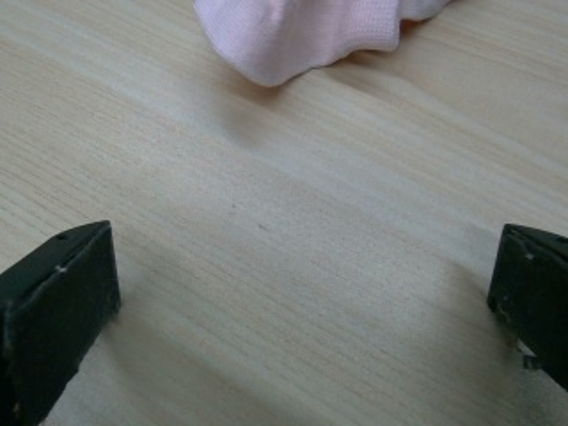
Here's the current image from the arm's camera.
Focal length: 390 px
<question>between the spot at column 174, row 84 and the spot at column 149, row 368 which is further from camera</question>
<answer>The spot at column 174, row 84</answer>
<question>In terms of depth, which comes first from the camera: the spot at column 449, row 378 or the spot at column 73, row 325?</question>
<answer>The spot at column 73, row 325</answer>
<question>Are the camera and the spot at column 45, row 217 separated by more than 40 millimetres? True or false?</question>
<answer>True</answer>
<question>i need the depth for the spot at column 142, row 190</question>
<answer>111 millimetres</answer>
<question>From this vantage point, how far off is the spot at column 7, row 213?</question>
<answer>107 millimetres</answer>
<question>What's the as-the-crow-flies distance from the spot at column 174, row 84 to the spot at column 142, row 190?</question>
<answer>42 millimetres</answer>
